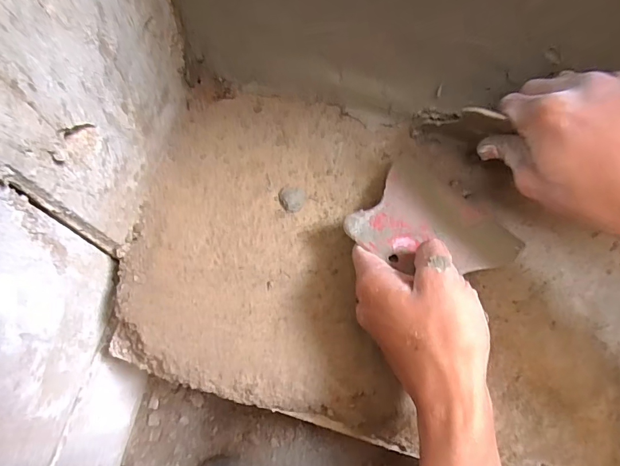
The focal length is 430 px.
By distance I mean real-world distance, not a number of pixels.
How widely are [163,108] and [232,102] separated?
0.069 m

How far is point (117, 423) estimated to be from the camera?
47.8 centimetres

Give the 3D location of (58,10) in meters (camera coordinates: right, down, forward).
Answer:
(-0.134, -0.119, 0.227)

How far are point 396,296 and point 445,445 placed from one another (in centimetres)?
8.8

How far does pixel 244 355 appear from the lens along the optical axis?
0.340 metres

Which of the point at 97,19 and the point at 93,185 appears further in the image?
the point at 93,185

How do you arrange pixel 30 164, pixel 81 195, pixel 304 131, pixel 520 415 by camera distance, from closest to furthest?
pixel 30 164
pixel 81 195
pixel 520 415
pixel 304 131

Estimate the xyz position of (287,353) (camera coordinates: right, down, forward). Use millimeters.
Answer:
(-18, 97, 344)

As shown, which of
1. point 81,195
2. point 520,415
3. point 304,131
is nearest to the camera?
point 81,195

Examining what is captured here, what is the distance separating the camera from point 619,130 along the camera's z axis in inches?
9.73

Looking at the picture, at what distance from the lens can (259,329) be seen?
34.8cm

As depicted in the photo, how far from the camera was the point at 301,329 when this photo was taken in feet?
1.150

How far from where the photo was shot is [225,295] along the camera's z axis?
1.166ft

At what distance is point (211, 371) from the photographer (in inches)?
13.39

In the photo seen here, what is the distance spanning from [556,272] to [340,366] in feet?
0.677

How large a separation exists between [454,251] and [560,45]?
16.2cm

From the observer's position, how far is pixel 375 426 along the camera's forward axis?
0.341m

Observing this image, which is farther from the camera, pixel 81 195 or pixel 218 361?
pixel 218 361

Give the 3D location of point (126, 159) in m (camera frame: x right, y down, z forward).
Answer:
(-0.144, -0.057, 0.334)

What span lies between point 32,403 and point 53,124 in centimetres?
21.4

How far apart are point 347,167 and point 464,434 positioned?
9.48 inches

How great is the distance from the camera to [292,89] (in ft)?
1.303
